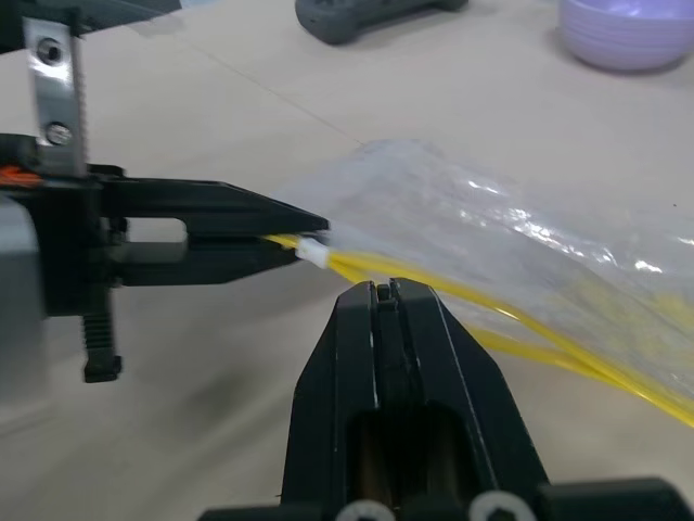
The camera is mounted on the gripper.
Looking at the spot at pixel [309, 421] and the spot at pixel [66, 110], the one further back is the spot at pixel [66, 110].
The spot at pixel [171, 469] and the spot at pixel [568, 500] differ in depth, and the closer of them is the spot at pixel [568, 500].
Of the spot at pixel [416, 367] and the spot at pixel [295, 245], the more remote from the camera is the spot at pixel [295, 245].
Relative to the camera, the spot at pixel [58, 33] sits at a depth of 110 millimetres.
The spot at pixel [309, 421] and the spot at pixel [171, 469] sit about 119 millimetres from each other.
